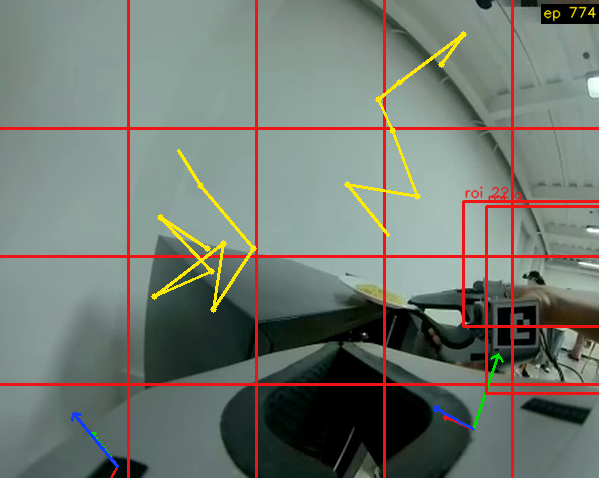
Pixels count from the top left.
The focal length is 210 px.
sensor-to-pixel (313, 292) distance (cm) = 26
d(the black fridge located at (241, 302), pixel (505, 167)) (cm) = 301
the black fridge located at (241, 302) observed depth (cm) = 16
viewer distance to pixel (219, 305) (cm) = 17
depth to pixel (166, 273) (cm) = 29
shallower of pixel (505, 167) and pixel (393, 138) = pixel (393, 138)
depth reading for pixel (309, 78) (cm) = 84
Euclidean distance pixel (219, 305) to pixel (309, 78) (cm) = 106
